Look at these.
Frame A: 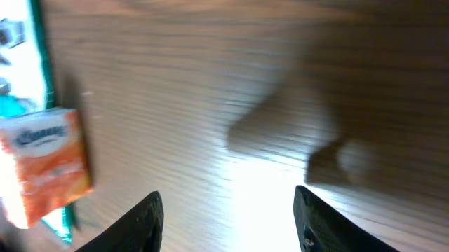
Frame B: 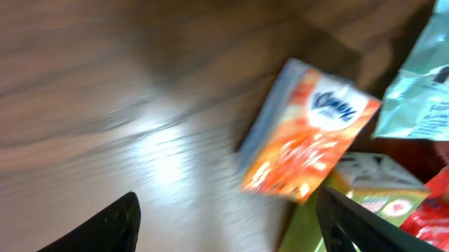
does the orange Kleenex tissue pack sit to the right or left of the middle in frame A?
left
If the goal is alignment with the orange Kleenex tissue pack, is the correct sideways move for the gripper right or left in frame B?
right
